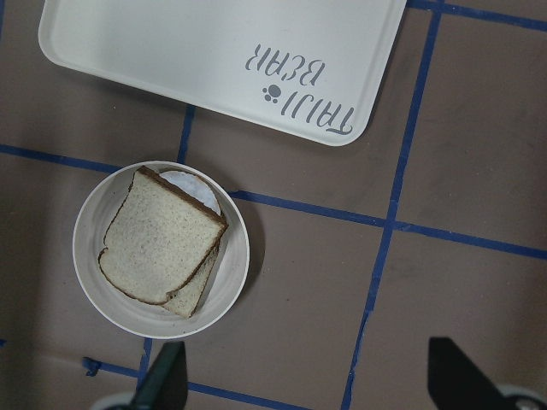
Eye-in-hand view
1. I'd like the distance from the camera to the spot at [99, 98].
0.455 m
2. Give me the depth of the spot at [187, 104].
0.450 m
3. For this image, determine the depth of the spot at [35, 102].
0.460 m
4. Could you work out the distance between the spot at [35, 102] and the spot at [110, 160]?
0.110 m
5. What's the distance between the spot at [17, 377] and the spot at [99, 98]?
0.360 m
6. The spot at [234, 287] to the spot at [187, 104], how far?
0.213 m
